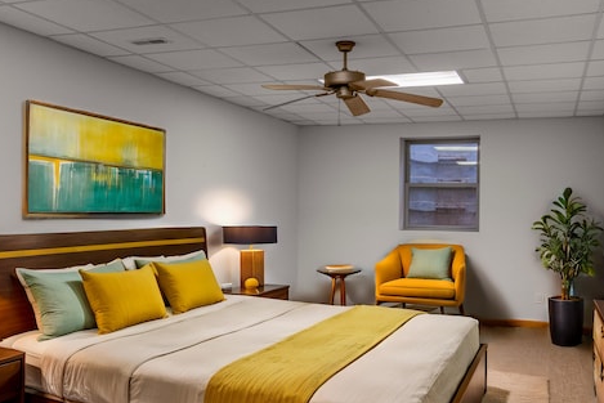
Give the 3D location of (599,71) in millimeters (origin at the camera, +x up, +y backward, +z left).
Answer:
(1016, -4693, -2324)

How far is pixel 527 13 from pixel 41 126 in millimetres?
3152

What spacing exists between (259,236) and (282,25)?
9.13 ft

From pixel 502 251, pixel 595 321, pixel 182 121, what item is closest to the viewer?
pixel 595 321

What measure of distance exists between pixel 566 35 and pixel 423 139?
154 inches

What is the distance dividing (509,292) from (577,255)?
1082 mm

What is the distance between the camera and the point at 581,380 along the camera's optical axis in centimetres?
480

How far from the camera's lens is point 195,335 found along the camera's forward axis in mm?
3683

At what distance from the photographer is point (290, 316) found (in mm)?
4412

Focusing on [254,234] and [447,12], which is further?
[254,234]

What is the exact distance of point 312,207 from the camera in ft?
26.6

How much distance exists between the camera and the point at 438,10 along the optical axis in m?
3.38

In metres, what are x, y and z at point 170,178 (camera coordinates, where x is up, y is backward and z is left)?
(0.21, -5.39, 1.19)

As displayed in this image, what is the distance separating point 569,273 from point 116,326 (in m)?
4.72

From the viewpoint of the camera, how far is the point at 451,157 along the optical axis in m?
7.65

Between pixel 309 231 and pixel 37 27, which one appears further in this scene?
pixel 309 231

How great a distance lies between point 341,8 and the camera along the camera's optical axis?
11.0ft

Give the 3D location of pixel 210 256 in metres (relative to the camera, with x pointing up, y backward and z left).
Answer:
(-0.56, -5.98, 0.92)

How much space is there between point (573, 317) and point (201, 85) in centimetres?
432

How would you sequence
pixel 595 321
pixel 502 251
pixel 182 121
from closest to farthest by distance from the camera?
pixel 595 321
pixel 182 121
pixel 502 251

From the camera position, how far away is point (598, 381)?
3980 mm

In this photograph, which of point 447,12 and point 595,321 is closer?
point 447,12

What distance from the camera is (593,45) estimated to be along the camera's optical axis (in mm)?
3996
